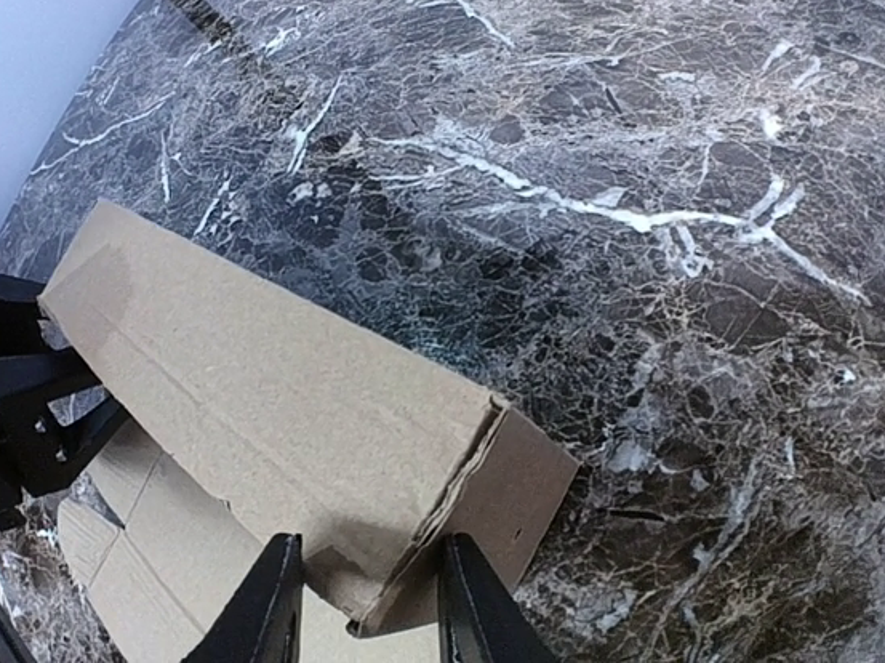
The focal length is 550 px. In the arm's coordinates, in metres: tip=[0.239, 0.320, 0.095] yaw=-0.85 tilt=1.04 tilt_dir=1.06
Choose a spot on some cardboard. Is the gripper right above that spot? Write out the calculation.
Cardboard: at (333, 437)
Spot straight below the gripper: (372, 559)
Error right in the image ≈ -0.005 m
Error up in the image ≈ 0.023 m
Image right, in the arm's axes = (cos(yaw), sin(yaw)) = (cos(-0.85), sin(-0.85)) = (0.660, -0.751)
Image up, in the arm's axes = (-sin(yaw), cos(yaw)) = (0.751, 0.660)
Move = error right × image right + error up × image up = -0.005 × (0.660, -0.751) + 0.023 × (0.751, 0.660) = (0.014, 0.019) m
Goal = tip + move = (0.239, 0.320) + (0.014, 0.019) = (0.253, 0.339) m
Length of the move = √(0.014² + 0.019²) = 0.024 m
Lined up (within 0.02 m)? 0.024 ≥ 0.02, so no
